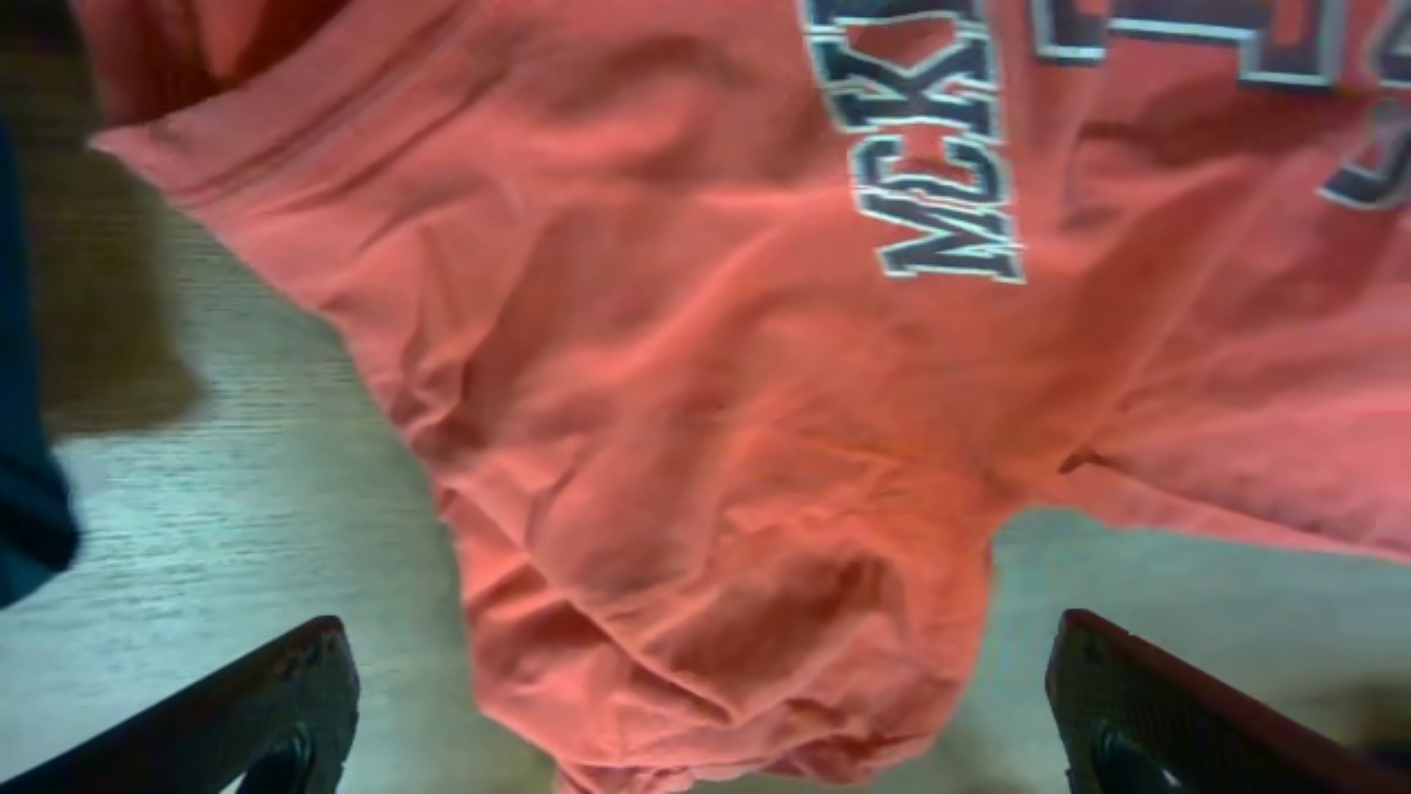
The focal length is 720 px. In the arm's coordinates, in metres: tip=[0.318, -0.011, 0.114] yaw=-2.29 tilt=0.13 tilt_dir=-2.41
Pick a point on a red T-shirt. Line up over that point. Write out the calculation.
Red T-shirt: at (801, 279)
Spot straight below the gripper: (650, 329)
Gap right in the picture ~ 0.044 m
Gap up in the picture ~ 0.012 m
Picture right, in the arm's axes = (cos(yaw), sin(yaw)) = (cos(-2.29), sin(-2.29)) = (-0.659, -0.752)
Picture up, in the arm's axes = (-sin(yaw), cos(yaw)) = (0.752, -0.659)
Move = gap right * picture right + gap up * picture up = 0.044 * (-0.659, -0.752) + 0.012 * (0.752, -0.659) = (-0.020, -0.041) m
Goal = tip + move = (0.318, -0.011) + (-0.020, -0.041) = (0.298, -0.052) m
Distance to move = sqrt((-0.020)**2 + (-0.041)**2) = 0.046 m
Lined up already (within 0.02 m)? 0.046 >= 0.02, so no
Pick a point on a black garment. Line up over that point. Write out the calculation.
Black garment: at (36, 519)
Spot straight below the gripper: (650, 329)
Gap right in the picture ~ -0.149 m
Gap up in the picture ~ -0.031 m
Picture right, in the arm's axes = (cos(yaw), sin(yaw)) = (cos(-2.29), sin(-2.29)) = (-0.659, -0.752)
Picture up, in the arm's axes = (-sin(yaw), cos(yaw)) = (0.752, -0.659)
Move = gap right * picture right + gap up * picture up = -0.149 * (-0.659, -0.752) + (-0.031) * (0.752, -0.659) = (0.075, 0.132) m
Goal = tip + move = (0.318, -0.011) + (0.075, 0.132) = (0.393, 0.121) m
Distance to move = sqrt(0.075**2 + 0.132**2) = 0.152 m
Lined up already (within 0.02 m)? 0.152 >= 0.02, so no
